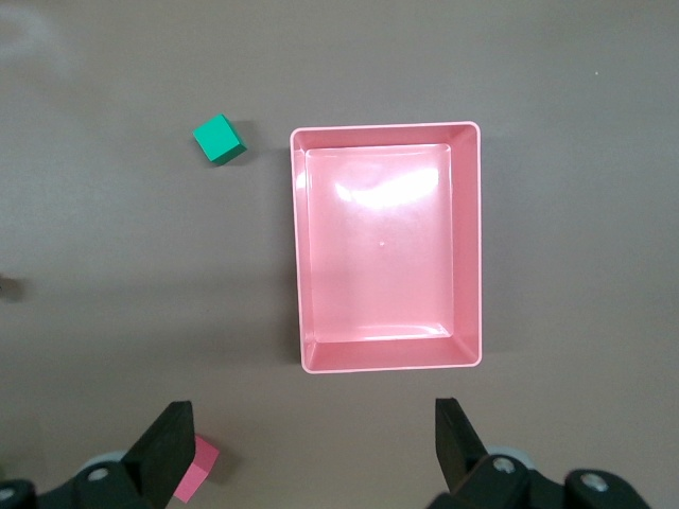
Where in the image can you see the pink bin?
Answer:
(467, 244)
